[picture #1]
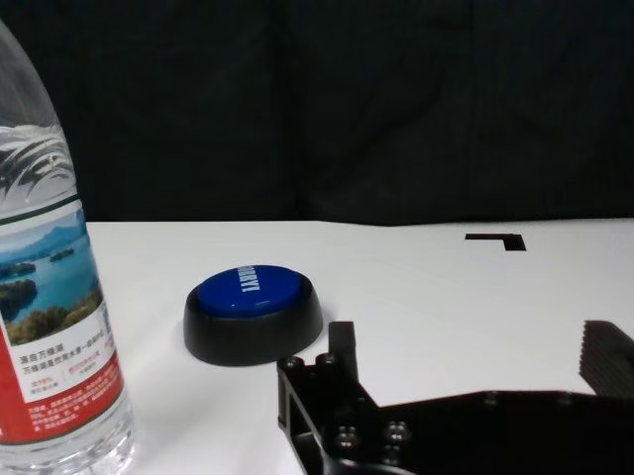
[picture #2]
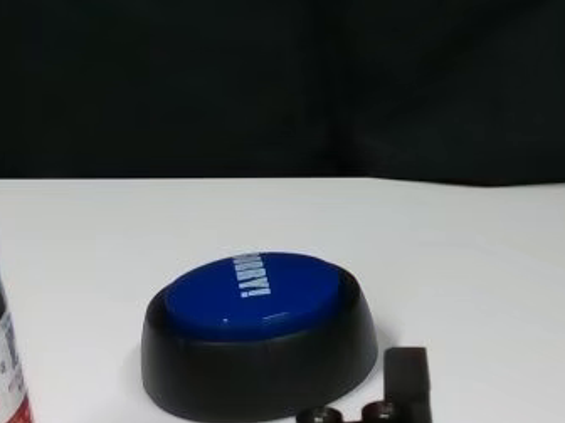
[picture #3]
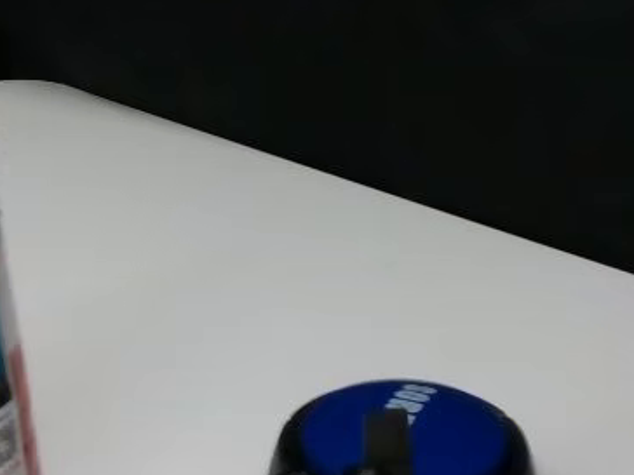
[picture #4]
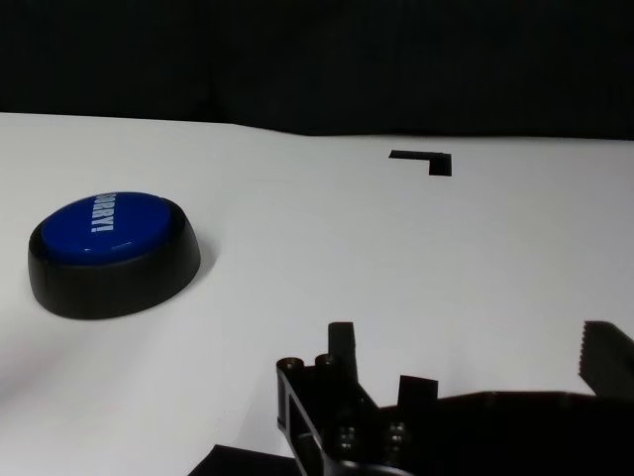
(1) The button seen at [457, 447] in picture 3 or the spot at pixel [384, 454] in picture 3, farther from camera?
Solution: The button seen at [457, 447] in picture 3 is deeper.
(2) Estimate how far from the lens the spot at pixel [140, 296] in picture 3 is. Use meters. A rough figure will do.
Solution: Close to 0.51 metres.
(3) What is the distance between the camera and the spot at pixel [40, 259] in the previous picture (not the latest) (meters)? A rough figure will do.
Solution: Depth: 0.55 metres.
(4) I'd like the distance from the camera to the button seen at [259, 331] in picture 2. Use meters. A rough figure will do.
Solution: Estimated at 0.35 metres.
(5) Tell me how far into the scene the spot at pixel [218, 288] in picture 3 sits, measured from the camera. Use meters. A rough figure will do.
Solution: That's 0.52 metres.
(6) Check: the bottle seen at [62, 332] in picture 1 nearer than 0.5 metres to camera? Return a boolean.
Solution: True
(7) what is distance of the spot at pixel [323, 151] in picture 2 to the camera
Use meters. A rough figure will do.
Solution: That's 0.63 metres.
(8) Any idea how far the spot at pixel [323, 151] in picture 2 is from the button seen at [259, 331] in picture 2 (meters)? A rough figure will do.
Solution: My estimate is 0.29 metres.
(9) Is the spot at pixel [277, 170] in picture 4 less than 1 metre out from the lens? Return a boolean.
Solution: True
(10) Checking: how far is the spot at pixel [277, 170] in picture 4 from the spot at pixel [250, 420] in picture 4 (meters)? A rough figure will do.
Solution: Somewhere around 0.24 metres.
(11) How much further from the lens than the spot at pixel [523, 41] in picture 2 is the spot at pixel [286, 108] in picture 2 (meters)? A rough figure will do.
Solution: 0.08 metres farther.
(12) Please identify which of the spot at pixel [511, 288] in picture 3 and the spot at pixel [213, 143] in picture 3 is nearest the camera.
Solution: It looks like the spot at pixel [511, 288] in picture 3 is nearer.
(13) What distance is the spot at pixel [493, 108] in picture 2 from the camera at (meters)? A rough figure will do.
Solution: The spot at pixel [493, 108] in picture 2 sits about 0.55 metres away.
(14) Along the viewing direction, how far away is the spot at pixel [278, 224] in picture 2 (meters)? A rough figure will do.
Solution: Its depth is about 0.54 metres.
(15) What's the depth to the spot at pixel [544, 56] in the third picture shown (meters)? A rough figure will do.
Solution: It's about 0.53 metres away.
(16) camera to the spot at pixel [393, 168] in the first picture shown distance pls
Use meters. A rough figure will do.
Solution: I'd say 0.55 metres.
